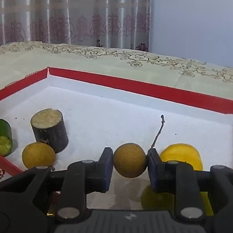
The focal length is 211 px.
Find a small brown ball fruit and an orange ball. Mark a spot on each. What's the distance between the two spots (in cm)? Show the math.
Small brown ball fruit: at (130, 160), depth ≈ 13.0 cm
Orange ball: at (38, 155), depth ≈ 16.8 cm
Offset across the image ≈ 8.1 cm
Depth offset = 16.8 − 13.0 = 3.8 cm
Total distance = √(offset across the image² + depth offset²) = √(8.1² + 3.8²) = 8.9 cm
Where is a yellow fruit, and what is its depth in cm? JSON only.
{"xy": [181, 152], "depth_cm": 17.6}
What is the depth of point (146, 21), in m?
1.268
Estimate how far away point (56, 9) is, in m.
0.920
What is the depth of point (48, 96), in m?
0.316
